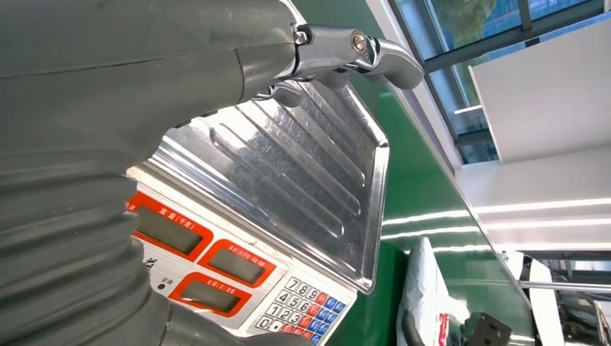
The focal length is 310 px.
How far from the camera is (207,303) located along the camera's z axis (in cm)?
22.2

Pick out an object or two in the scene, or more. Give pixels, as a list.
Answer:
- ribbed pan (302,181)

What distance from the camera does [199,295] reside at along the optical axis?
21.6cm
